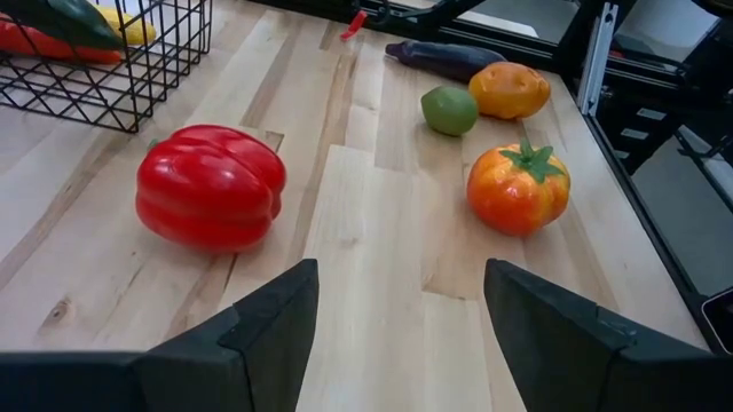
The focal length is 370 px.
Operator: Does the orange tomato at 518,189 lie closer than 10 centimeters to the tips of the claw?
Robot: No.
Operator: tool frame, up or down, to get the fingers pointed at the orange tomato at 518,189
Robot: Down.
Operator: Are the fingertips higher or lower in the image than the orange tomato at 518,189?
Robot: Lower.
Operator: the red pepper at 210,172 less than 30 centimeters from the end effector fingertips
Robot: Yes.
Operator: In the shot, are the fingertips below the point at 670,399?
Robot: No.
